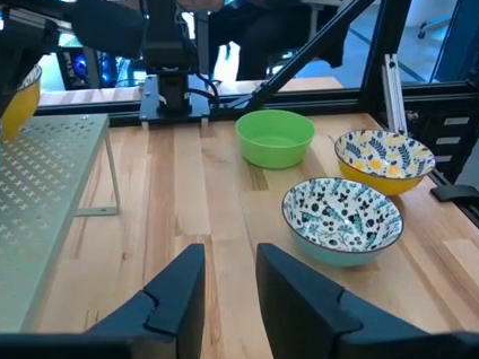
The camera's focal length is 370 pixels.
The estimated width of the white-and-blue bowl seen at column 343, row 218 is 4.6 inches.
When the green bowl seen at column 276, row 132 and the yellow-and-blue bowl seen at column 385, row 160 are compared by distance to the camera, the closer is the yellow-and-blue bowl.
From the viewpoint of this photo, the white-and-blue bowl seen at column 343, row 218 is 17.0 inches away.
